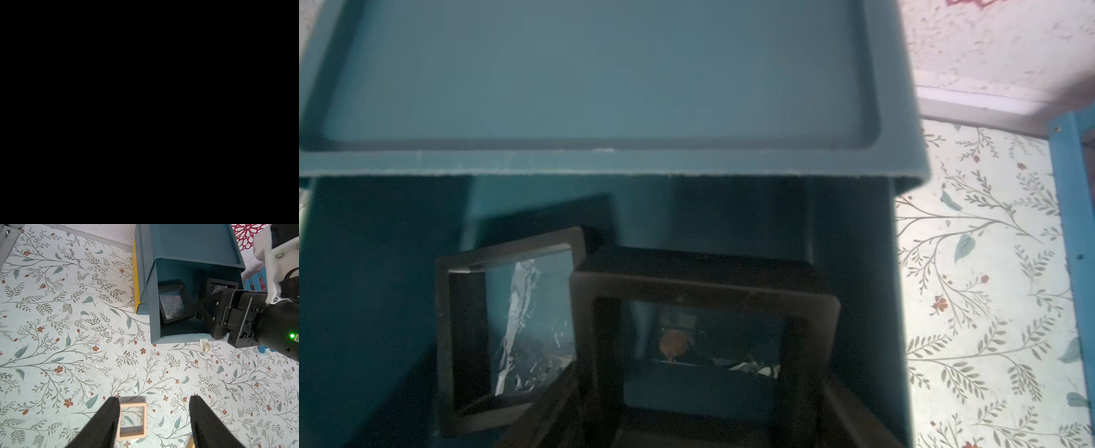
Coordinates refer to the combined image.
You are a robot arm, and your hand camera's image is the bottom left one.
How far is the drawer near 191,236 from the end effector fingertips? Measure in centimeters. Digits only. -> 26.7
